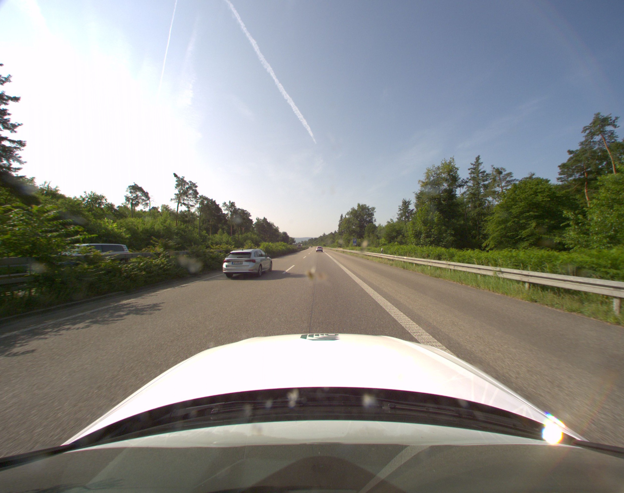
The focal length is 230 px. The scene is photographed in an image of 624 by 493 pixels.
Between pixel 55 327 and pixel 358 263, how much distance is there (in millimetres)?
17968

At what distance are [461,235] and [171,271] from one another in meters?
51.2

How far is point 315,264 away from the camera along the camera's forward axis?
19.6 m

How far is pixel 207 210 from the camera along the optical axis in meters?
73.9

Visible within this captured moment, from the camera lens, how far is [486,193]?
61.8 meters

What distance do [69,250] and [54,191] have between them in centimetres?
5448

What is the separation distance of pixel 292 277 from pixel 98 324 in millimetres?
7513

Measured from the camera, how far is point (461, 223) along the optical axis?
153ft

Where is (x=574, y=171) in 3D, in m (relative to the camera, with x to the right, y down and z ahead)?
(53.12, -15.00, 48.09)

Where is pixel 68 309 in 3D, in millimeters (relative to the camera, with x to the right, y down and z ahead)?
(-6544, 1686, 6164)

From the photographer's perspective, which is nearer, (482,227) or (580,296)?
(580,296)

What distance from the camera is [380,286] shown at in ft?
28.0

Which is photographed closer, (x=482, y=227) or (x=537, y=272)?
(x=537, y=272)

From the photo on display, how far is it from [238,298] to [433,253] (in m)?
12.2

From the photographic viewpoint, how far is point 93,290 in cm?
727

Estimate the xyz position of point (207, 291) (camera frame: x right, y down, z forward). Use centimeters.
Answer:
(-387, 162, 830)

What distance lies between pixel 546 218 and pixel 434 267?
31728mm

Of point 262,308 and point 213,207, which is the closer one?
point 262,308

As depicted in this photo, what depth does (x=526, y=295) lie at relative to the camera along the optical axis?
6414mm

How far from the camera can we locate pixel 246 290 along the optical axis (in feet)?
27.1

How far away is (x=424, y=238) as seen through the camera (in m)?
21.3

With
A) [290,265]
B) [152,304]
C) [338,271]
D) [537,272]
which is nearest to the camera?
[152,304]

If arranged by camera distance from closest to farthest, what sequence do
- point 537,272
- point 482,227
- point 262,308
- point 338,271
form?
point 262,308 < point 537,272 < point 338,271 < point 482,227
